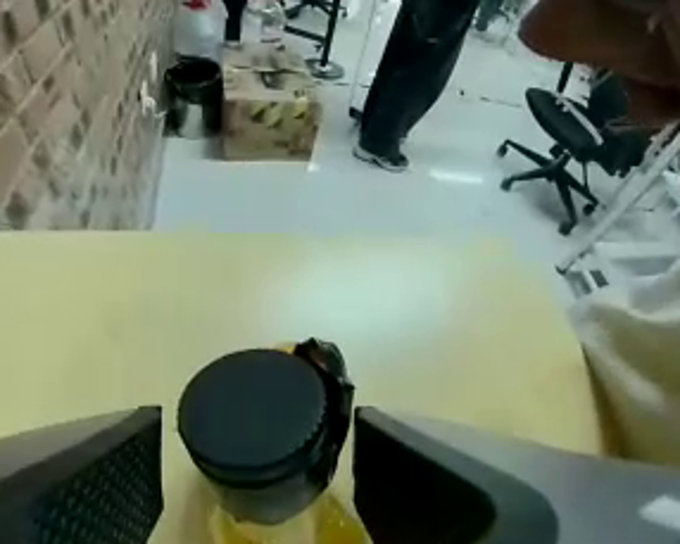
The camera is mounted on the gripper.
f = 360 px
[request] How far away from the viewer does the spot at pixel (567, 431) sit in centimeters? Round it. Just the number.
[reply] 31
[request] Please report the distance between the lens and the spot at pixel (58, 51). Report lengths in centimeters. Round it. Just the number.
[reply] 37
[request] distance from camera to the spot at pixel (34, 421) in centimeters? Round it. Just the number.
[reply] 19
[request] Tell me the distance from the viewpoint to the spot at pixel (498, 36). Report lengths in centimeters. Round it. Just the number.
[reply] 382
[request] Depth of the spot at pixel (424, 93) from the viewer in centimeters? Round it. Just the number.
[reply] 146
